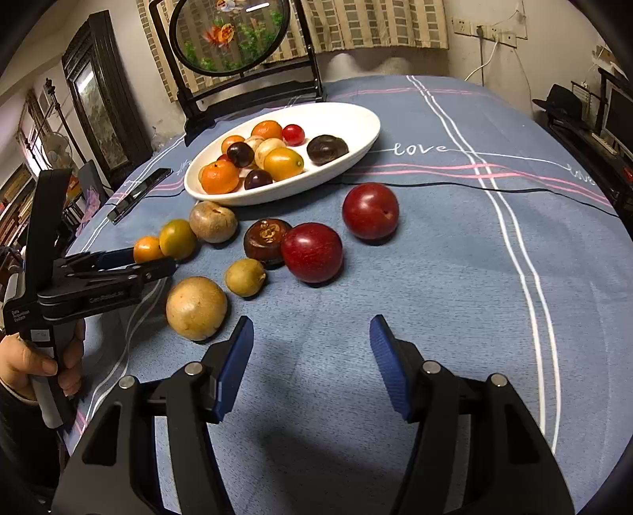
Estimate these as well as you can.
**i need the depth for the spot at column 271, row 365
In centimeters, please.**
It's roughly 13.1 cm from the lens.

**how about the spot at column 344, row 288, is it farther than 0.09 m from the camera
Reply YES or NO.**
YES

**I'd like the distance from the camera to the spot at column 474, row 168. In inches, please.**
Depth: 7.6 in.

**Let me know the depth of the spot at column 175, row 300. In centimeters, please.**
The camera is 13.9 cm from the spot at column 175, row 300.

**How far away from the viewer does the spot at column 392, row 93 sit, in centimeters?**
Maybe 38.5 cm.

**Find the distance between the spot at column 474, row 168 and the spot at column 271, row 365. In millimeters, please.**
It comes to 248 mm.

